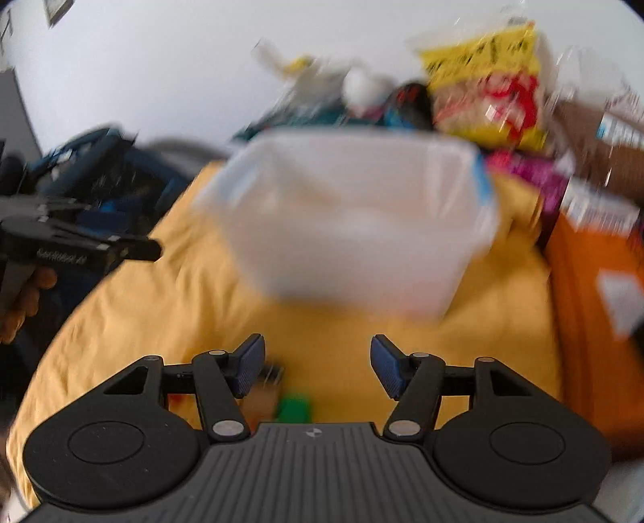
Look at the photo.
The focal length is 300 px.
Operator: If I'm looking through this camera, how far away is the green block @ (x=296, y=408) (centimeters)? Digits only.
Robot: 23.1
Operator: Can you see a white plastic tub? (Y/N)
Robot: Y
